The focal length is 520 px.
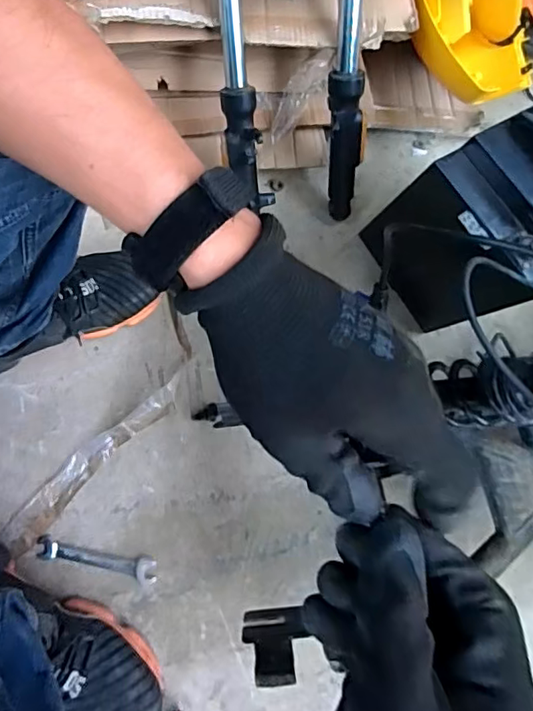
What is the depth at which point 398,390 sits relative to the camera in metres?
0.24

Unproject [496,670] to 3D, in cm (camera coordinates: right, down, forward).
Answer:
(7.8, 10.4, 25.5)

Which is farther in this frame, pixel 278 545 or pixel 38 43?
pixel 278 545

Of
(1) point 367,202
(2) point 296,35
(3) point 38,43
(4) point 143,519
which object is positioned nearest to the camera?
(3) point 38,43

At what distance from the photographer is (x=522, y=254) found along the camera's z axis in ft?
1.74

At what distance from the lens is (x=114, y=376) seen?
26.74 inches

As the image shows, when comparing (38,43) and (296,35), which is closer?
(38,43)

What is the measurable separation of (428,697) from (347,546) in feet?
0.21

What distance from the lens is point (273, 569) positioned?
0.71 meters

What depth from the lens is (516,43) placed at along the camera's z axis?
27.55 inches

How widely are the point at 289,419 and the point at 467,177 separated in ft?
1.32

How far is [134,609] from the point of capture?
2.196 ft

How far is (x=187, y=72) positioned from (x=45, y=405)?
478 millimetres

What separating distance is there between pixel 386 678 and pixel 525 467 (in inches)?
17.30

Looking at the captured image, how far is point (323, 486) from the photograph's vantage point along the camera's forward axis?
259 mm

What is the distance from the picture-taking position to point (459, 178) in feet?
1.74

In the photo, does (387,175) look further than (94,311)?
Yes

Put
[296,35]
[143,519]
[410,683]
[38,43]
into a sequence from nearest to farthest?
[38,43] < [410,683] < [296,35] < [143,519]

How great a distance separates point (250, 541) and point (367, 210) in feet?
1.50

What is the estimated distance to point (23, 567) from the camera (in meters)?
0.65

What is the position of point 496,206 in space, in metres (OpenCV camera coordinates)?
(0.219, -0.152, 0.527)

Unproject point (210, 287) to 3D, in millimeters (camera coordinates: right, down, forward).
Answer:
(-24, -29, 212)

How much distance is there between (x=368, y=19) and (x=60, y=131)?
528mm
